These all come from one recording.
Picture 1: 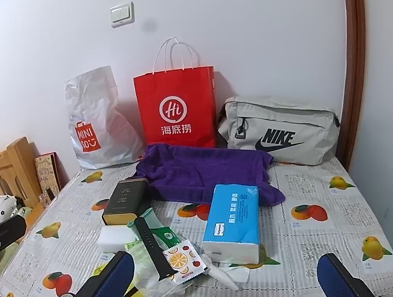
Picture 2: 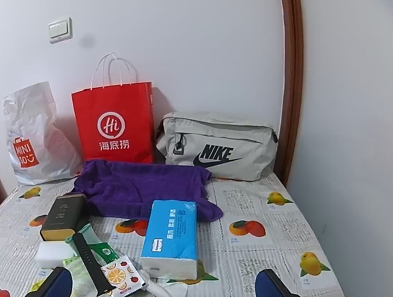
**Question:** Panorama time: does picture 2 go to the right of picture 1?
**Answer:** yes

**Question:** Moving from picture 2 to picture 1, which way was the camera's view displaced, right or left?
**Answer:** left

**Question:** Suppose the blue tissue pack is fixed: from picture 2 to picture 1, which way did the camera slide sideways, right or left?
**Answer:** left

